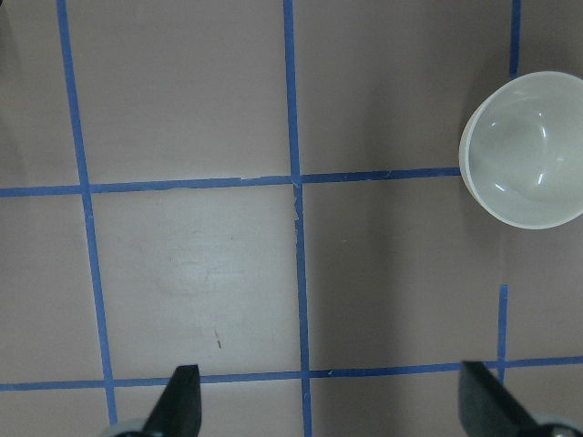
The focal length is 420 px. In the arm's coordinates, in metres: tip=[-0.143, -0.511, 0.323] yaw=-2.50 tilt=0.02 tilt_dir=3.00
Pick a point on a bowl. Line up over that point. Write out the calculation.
Bowl: pixel (521, 145)
Where the gripper would land: (302, 233)
Offset right in the image ~ 0.244 m
Offset up in the image ~ 0.095 m
Image right, in the arm's axes = (cos(yaw), sin(yaw)) = (cos(-2.50), sin(-2.50)) = (-0.801, -0.598)
Image up, in the arm's axes = (-sin(yaw), cos(yaw)) = (0.598, -0.801)
Move = offset right * image right + offset up * image up = 0.244 * (-0.801, -0.598) + 0.095 * (0.598, -0.801) = (-0.139, -0.222) m
Target = tip + move = (-0.143, -0.511) + (-0.139, -0.222) = (-0.282, -0.733) m
Length of the move = sqrt((-0.139)**2 + (-0.222)**2) = 0.262 m
Lined up to begin with (within 0.02 m)? 0.262 >= 0.02, so no
